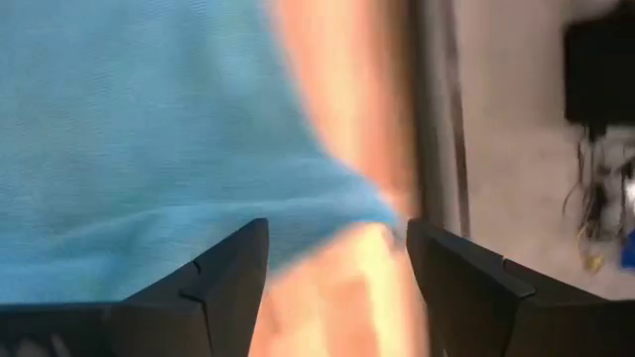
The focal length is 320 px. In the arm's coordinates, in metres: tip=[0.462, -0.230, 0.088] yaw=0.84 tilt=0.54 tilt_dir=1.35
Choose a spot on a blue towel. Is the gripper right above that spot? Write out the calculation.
Blue towel: at (162, 149)
Going straight down, the gripper lands at: (264, 197)
Gap right in the picture ≈ -0.053 m
Gap up in the picture ≈ 0.028 m
Picture right, in the arm's axes = (cos(yaw), sin(yaw)) = (cos(0.84), sin(0.84)) = (0.667, 0.745)
Picture up, in the arm's axes = (-sin(yaw), cos(yaw)) = (-0.745, 0.667)
Move = gap right · picture right + gap up · picture up = -0.053 · (0.667, 0.745) + 0.028 · (-0.745, 0.667) = (-0.056, -0.021) m
Goal = tip + move = (0.462, -0.230) + (-0.056, -0.021) = (0.406, -0.251) m
Distance to move = √((-0.056)² + (-0.021)²) = 0.060 m
Lined up (within 0.02 m)? 0.060 ≥ 0.02, so no
